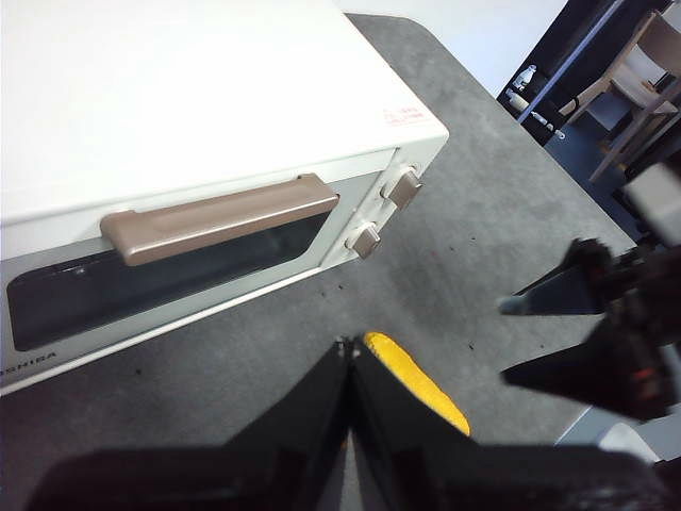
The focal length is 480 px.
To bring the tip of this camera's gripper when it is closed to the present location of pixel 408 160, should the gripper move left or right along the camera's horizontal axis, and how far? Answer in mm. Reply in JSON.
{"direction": "right", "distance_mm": 46}

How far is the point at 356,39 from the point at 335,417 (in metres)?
0.388

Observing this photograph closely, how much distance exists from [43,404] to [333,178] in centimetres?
25.7

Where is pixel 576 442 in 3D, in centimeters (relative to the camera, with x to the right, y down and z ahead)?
(25.0, 20.5, 53.4)

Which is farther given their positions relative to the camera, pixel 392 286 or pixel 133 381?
pixel 392 286

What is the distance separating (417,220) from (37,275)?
47.2 centimetres

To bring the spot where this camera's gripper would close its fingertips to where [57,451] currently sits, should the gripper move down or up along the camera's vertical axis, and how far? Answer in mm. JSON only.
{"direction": "down", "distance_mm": 102}

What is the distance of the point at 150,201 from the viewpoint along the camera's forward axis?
0.787ft

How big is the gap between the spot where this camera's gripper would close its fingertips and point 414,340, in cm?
40.5

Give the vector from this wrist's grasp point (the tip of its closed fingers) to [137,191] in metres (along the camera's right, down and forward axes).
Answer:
(-0.102, -0.061, 0.109)

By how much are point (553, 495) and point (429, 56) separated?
102.2 centimetres

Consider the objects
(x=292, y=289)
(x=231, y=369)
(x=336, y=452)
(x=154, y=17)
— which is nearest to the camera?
(x=336, y=452)

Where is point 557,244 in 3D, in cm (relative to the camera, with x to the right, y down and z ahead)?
(32.4, -1.9, 75.3)

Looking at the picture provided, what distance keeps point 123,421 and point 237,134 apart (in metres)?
0.226

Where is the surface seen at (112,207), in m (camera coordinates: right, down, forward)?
(-0.111, -0.023, 0.229)

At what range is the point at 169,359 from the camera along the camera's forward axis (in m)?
0.395

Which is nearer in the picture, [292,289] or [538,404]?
[292,289]

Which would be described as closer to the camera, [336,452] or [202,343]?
[336,452]

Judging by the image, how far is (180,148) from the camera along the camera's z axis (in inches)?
10.18

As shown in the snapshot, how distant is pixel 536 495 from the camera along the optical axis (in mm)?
51

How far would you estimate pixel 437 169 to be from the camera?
73.5cm

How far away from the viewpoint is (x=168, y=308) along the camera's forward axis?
13.99 inches

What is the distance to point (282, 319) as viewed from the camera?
462mm

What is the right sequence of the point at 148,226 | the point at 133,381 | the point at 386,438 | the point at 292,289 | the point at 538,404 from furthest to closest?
the point at 538,404, the point at 292,289, the point at 133,381, the point at 148,226, the point at 386,438

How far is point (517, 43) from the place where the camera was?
4.709 ft

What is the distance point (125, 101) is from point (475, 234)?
0.514 meters

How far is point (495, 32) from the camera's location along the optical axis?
1318mm
